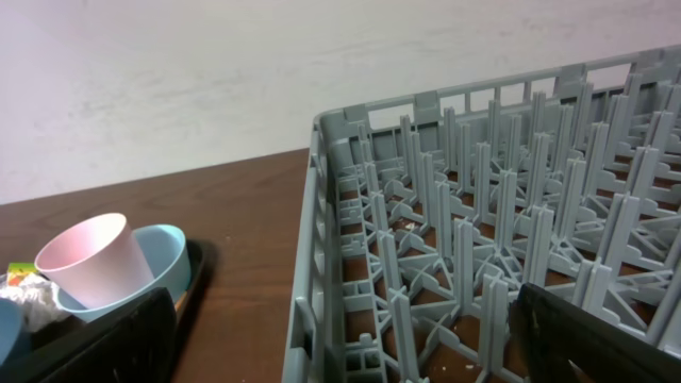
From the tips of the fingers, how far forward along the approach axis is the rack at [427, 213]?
Approx. 9.5 inches

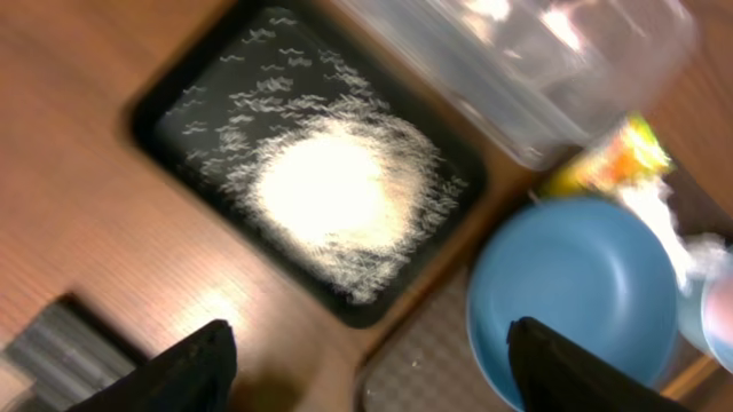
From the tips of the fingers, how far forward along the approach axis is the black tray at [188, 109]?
Approx. 10.2 inches

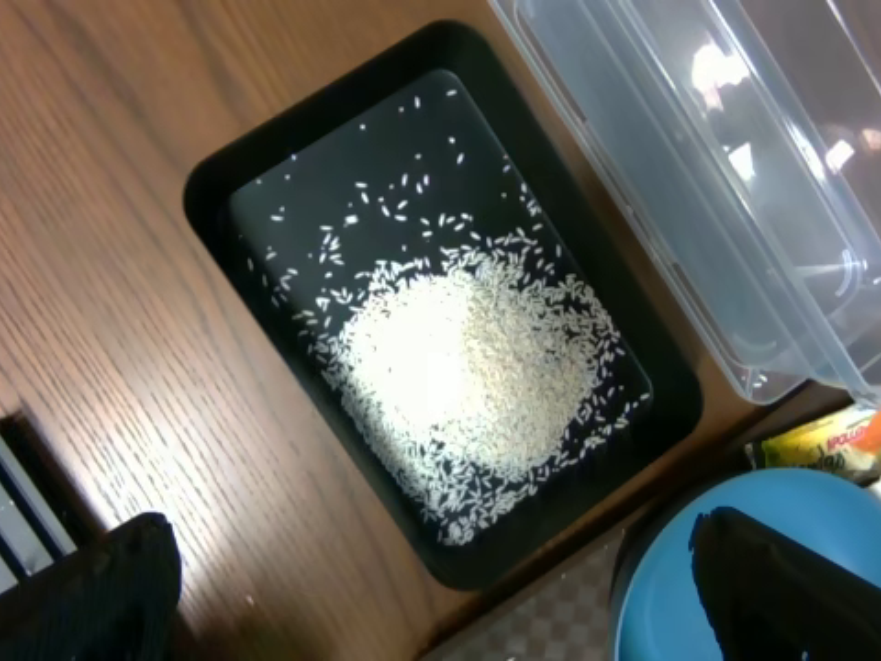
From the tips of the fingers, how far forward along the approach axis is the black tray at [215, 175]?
Approx. 10.3 inches

